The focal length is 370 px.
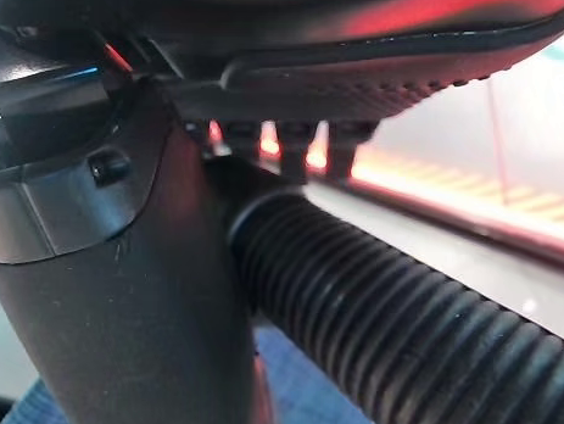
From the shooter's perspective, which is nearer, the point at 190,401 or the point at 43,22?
the point at 43,22

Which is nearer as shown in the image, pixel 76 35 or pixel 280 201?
pixel 76 35

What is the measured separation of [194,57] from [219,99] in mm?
13

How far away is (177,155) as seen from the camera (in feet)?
0.200

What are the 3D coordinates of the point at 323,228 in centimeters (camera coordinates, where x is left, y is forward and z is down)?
(-0.8, 6.9, 0.3)

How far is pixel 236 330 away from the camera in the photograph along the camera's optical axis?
0.072 m

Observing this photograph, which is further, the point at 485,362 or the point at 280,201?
the point at 280,201

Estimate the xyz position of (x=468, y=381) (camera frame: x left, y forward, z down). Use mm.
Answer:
(-24, 49, 22)

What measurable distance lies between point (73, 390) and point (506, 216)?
83.3 cm

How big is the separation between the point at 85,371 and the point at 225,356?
25 mm

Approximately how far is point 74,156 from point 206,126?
4.0 centimetres

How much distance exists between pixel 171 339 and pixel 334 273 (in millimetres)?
31

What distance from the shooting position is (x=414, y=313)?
0.181 feet

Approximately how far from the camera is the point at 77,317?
2.26 inches

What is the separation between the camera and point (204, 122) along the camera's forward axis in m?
0.081

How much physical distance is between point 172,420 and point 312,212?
0.049 metres

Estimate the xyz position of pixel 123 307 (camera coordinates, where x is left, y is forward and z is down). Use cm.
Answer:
(2.6, 5.9, 1.6)

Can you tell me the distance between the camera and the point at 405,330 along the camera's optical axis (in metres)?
0.055

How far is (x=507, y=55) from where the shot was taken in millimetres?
59

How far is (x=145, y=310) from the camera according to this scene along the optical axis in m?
0.060

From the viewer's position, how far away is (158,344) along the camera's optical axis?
2.46 inches
